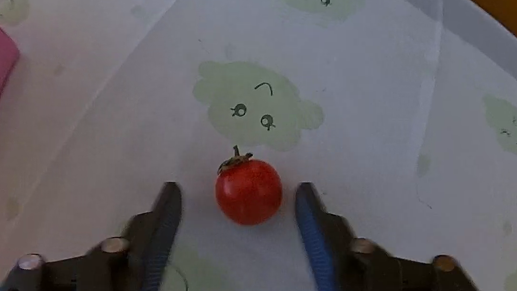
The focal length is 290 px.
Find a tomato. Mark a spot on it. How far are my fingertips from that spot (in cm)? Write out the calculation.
Where the fingertips would meet: pixel (240, 191), depth ≈ 12.9 cm
Tomato: pixel (247, 188), depth ≈ 11.0 cm
Ahead = object depth - fingertip depth = 11.0 - 12.9 = -1.9 cm
Right of the fingertips ≈ 0.3 cm
Down from the fingertips ≈ -0.7 cm
Distance = √(ahead² + right² + down²) = √((-1.9)² + 0.3² + (-0.7)²) = 2.0 cm
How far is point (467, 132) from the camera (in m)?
0.14
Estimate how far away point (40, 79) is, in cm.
14.7
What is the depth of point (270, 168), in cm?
11.7
